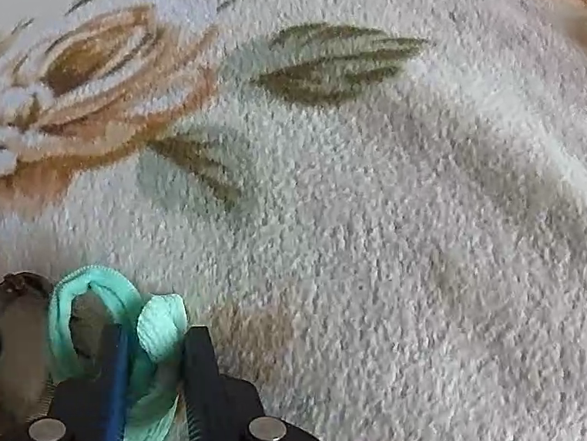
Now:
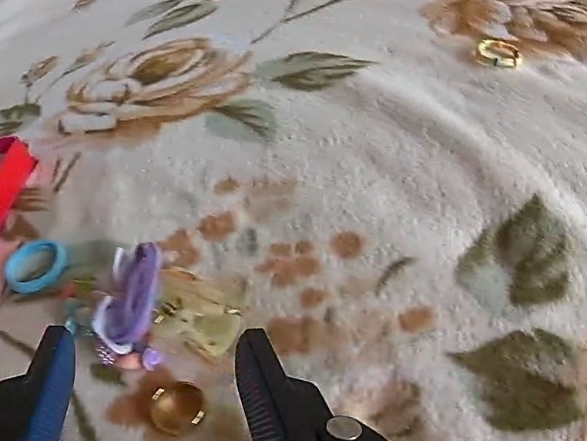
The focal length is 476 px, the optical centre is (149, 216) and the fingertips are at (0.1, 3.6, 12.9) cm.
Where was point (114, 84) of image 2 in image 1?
[21, 93]
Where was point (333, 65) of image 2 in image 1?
[359, 52]
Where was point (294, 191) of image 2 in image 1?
[284, 348]
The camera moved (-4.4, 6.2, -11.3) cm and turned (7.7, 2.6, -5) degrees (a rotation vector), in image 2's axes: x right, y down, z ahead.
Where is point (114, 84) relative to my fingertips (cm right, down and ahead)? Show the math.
In image 1: (21, 93)
Lens distortion: small
Without the rotation = (21, 93) rotated by (-7.7, -2.6, 5) degrees = (10, 147)
Shift in x = 10 - 114 = -104 px
Pixels from centre = 10 - 149 = -139 px
Depth = (focal length × move right - pixels from centre × move ahead) / shift = (476 × (-4.4) - (-139) × (-11.3)) / (-104) = (-2094.4 - 1570.7) / (-104) = -3665.1 / (-104) = 35.2 cm
Right of the camera ≈ -2.7 cm
Down from the camera ≈ -10.1 cm
From the fingertips = (right, down, depth) - fingertips = (-2.7, -10.1, 35.2) - (0.1, 3.6, 12.9) = (-2.8, -13.7, 22.3) cm
Would closing now pinch that exact spot? no
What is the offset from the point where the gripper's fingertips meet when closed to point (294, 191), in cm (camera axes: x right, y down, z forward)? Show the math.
In image 1: (284, 348)
Lens distortion: small
Without the rotation = (284, 348) rotated by (-7.7, -2.6, 5) degrees = (252, 429)
Shift in y = 429 - 191 = 238 px
Pixels from centre = 429 - 216 = 213 px
Depth = (focal length × move down - pixels from centre × move ahead) / shift = (476 × 6.2 - 213 × (-11.3)) / 238 = (2951.2 - (-2406.9)) / 238 = 5358.1 / 238 = 22.5 cm
Right of the camera ≈ 7.1 cm
Down from the camera ≈ -1.2 cm
From the fingertips = (right, down, depth) - fingertips = (7.1, -1.2, 22.5) - (0.1, 3.6, 12.9) = (7.0, -4.8, 9.6) cm
Would closing now pinch that exact spot? no
